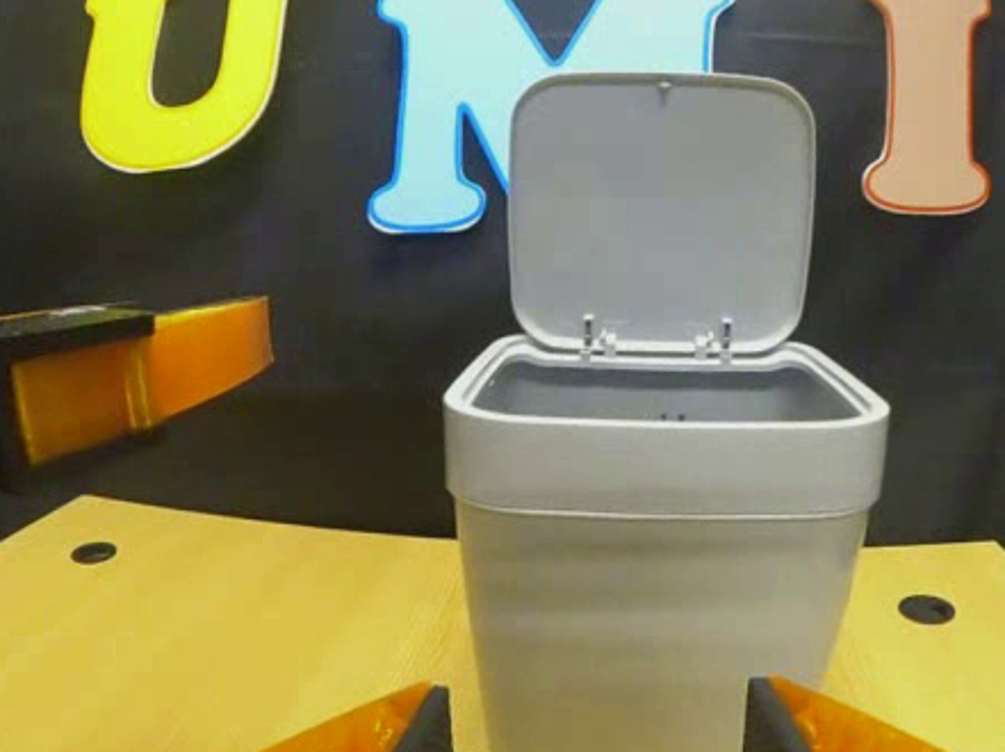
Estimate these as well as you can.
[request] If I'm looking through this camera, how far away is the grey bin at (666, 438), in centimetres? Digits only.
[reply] 26.4
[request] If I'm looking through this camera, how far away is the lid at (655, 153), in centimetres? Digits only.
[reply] 42.8
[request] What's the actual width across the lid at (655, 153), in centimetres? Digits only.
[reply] 19.2
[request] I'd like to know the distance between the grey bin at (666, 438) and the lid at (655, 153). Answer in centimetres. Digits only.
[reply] 24.7
